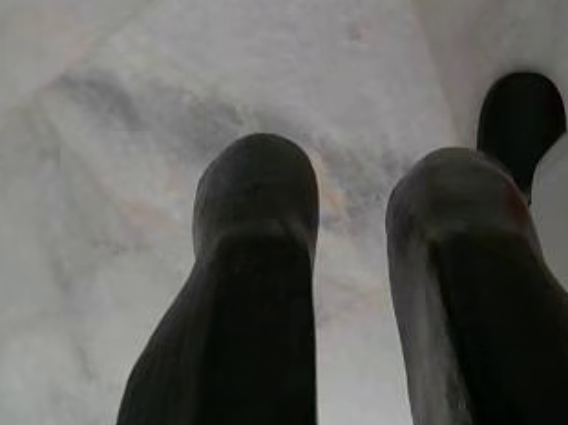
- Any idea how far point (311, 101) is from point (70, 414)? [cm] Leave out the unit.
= 38.3
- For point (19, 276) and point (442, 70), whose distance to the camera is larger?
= point (19, 276)
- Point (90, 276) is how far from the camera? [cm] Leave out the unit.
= 70.5
